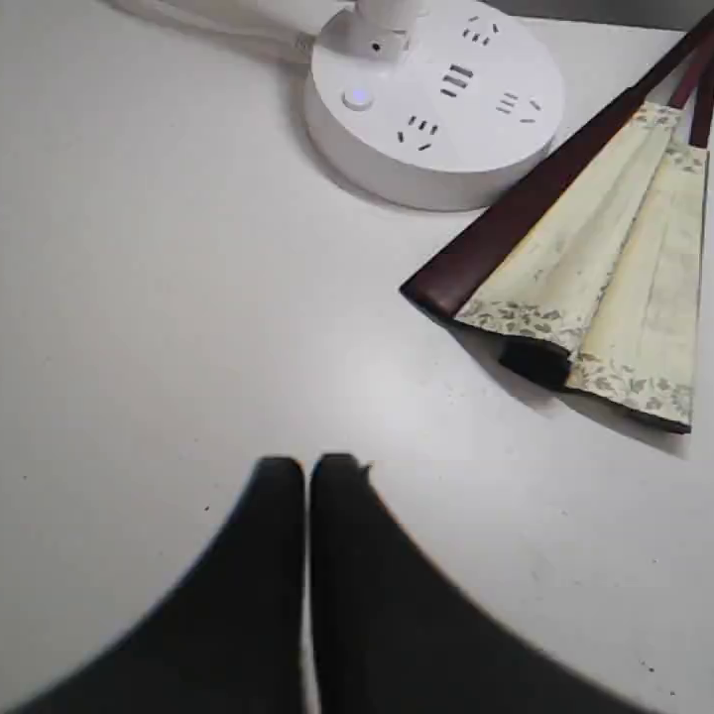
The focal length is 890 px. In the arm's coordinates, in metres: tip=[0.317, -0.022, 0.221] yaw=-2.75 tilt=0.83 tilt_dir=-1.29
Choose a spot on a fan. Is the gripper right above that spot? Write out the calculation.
Fan: pixel (603, 269)
Where the gripper would land: (218, 679)
Error right in the picture ≈ 0.185 m
Error up in the picture ≈ 0.189 m
Picture right, in the arm's axes = (cos(yaw), sin(yaw)) = (cos(-2.75), sin(-2.75)) = (-0.924, -0.382)
Picture up, in the arm's axes = (-sin(yaw), cos(yaw)) = (0.382, -0.924)
Move = error right × picture right + error up × picture up = 0.185 × (-0.924, -0.382) + 0.189 × (0.382, -0.924) = (-0.099, -0.245) m
Goal = tip + move = (0.317, -0.022) + (-0.099, -0.245) = (0.218, -0.267) m
Length of the move = √((-0.099)² + (-0.245)²) = 0.264 m
Lined up (within 0.02 m)? 0.264 ≥ 0.02, so no
